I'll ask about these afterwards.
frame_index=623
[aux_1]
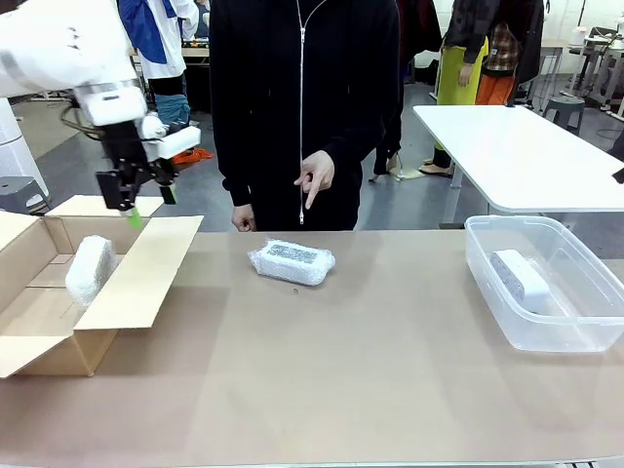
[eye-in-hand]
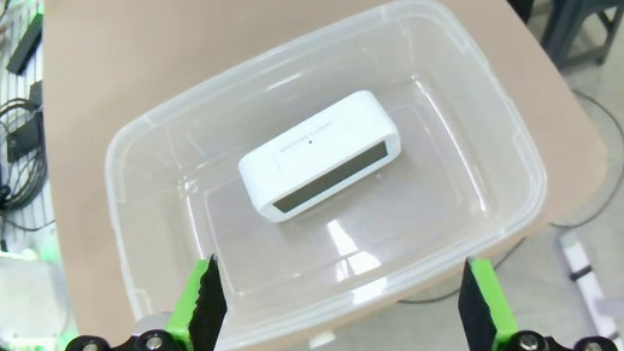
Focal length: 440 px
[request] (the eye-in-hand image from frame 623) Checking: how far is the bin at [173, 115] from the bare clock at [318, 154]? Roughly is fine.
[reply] 13 centimetres
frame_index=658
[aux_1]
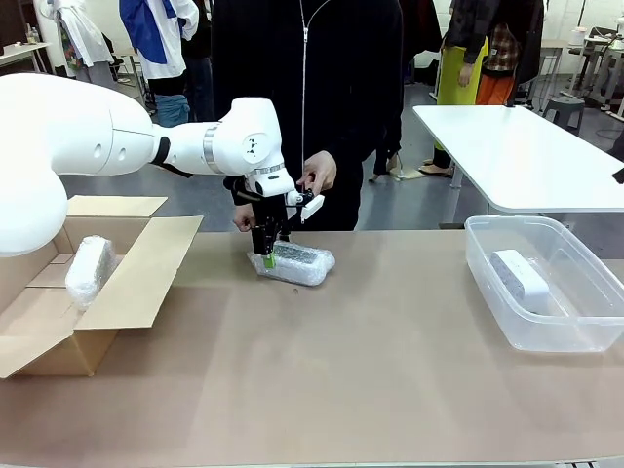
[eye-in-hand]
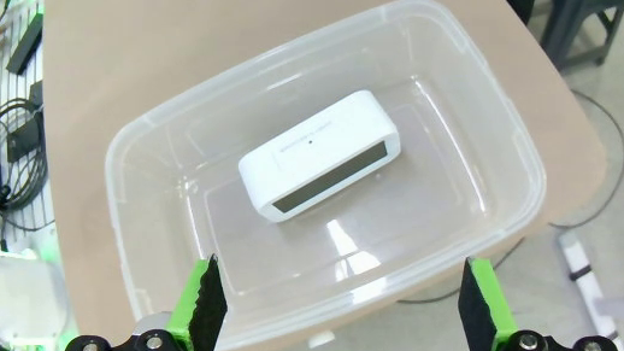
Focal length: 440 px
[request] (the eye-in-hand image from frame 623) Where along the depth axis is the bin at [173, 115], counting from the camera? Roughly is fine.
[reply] 37 centimetres
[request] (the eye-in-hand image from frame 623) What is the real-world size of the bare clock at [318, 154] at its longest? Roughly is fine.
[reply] 13 centimetres
